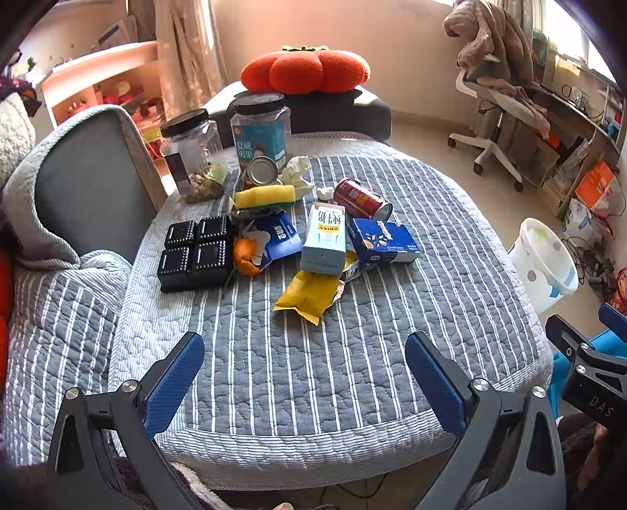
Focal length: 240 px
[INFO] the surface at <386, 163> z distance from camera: 474mm
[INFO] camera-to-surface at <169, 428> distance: 182mm
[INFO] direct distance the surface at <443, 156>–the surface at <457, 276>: 1158mm
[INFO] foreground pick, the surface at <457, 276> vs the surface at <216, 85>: the surface at <457, 276>
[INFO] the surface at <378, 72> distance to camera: 1169mm
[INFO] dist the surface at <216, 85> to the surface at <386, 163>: 1144mm
